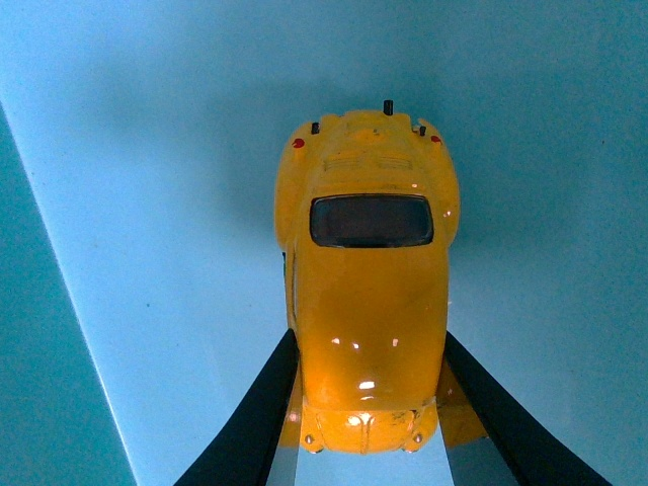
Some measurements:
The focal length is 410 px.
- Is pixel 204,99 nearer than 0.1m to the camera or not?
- no
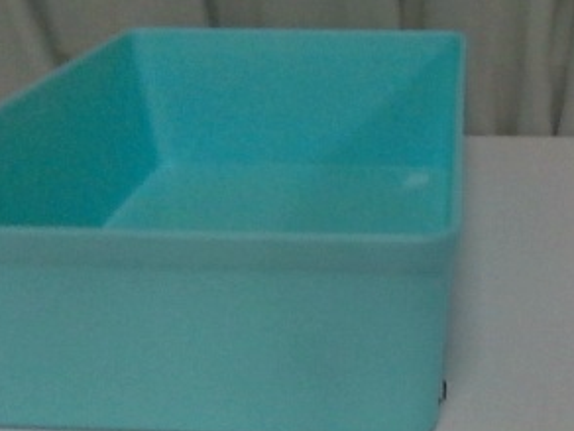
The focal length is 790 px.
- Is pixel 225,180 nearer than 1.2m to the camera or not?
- yes
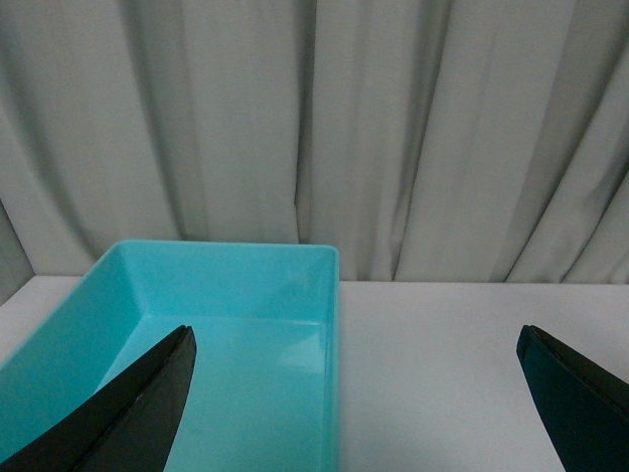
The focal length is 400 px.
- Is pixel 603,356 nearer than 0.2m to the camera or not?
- no
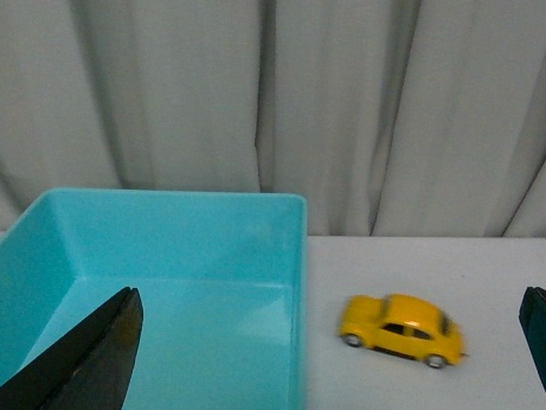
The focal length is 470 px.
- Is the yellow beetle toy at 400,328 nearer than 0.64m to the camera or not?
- yes
